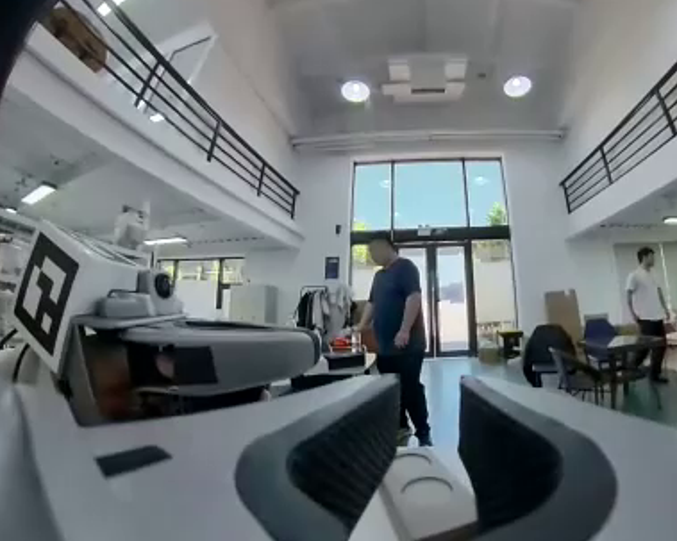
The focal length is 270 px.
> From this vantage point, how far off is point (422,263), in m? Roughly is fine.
4.9 metres.
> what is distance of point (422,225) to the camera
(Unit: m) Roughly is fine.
4.9 metres.
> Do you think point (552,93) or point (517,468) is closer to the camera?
Point (517,468).
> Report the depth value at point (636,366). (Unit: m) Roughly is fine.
1.4 metres.
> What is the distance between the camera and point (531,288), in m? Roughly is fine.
4.0 metres.
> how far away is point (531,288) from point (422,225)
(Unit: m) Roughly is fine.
2.4 metres.
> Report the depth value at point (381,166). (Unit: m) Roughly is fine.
5.2 metres.
